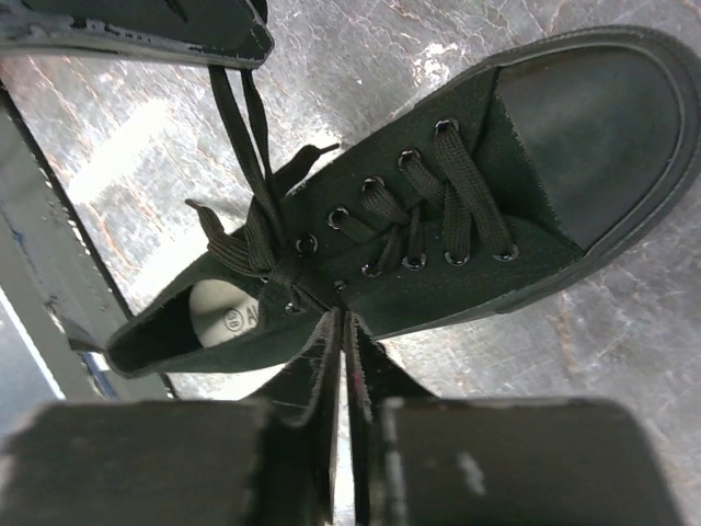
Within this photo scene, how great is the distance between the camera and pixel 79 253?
0.304m

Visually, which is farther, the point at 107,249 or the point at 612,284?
the point at 107,249

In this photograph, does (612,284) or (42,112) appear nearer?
(612,284)

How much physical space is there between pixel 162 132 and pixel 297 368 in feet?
0.682

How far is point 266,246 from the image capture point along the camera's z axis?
0.147 metres

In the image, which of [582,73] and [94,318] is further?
[94,318]

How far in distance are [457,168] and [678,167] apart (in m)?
0.062

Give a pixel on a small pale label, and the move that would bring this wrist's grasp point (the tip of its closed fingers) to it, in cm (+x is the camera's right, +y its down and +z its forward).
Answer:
(236,320), offset (-5.9, 1.0, 8.4)

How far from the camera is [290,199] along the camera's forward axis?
16.9 cm

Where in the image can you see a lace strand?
(318, 296)

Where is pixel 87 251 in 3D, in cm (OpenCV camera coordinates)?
(-18.6, -0.9, 30.1)

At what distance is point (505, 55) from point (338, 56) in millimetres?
84

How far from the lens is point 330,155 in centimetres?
21.0

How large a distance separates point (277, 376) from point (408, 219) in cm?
8.0

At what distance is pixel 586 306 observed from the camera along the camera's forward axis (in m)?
0.179

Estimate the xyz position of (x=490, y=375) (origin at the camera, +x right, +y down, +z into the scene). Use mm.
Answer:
(67, 53, 203)

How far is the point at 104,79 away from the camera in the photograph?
0.258 meters

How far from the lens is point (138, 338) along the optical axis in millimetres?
198

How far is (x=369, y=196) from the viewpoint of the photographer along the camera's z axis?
0.152 meters
